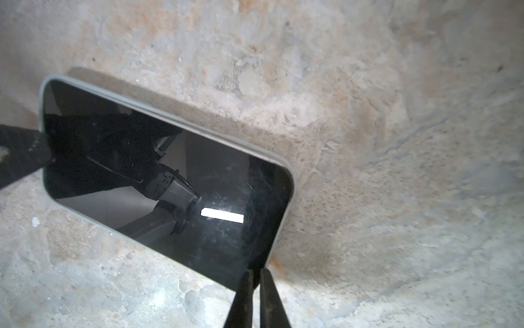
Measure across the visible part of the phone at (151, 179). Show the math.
True size ≈ 7.8 cm
Endpoints: (128, 237), (177, 117)
Size in the image = √((177 − 128)² + (237 − 117)²) = 130 px
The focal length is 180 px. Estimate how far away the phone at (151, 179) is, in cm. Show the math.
Distance from the camera = focal length × true size / size in the image = 180 × 7.8 / 130 = 10.8 cm
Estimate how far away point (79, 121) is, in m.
0.105
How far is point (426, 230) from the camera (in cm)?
9.2
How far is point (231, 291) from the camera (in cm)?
12.0
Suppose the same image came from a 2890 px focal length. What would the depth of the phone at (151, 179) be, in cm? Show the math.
Distance from the camera = focal length × true size / size in the image = 2890 × 7.8 / 130 = 173.4 cm
